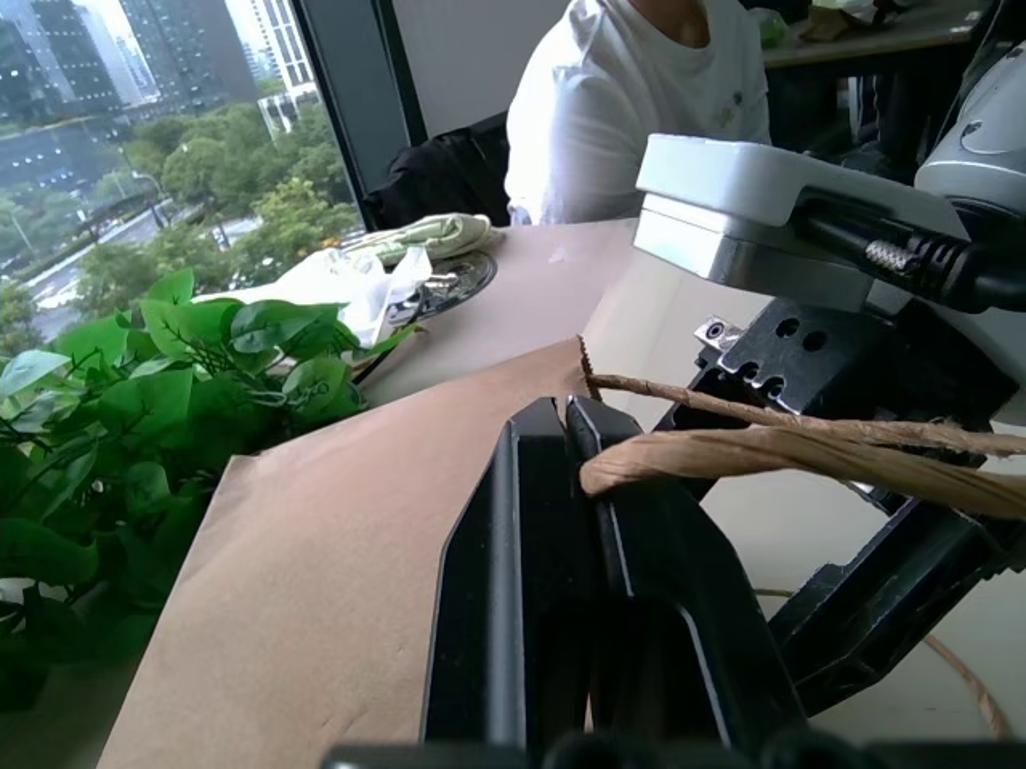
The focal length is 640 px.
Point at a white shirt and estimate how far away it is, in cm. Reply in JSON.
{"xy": [642, 82], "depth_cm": 79.5}
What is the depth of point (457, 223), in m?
0.694
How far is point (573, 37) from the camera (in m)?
0.775
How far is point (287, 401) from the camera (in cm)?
40.3
